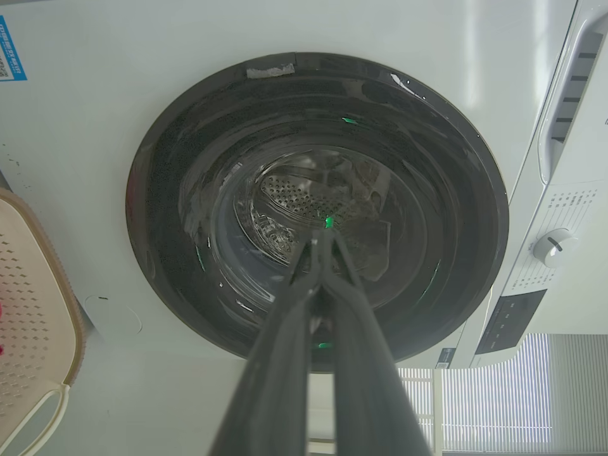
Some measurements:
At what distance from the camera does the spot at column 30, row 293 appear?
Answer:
It's 43.1 cm away.
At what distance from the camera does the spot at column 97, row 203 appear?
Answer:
It's 46.0 cm away.
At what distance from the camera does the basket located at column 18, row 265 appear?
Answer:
It's 41.1 cm away.
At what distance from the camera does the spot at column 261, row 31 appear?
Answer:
It's 30.9 cm away.
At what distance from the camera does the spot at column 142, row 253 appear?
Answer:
It's 44.3 cm away.
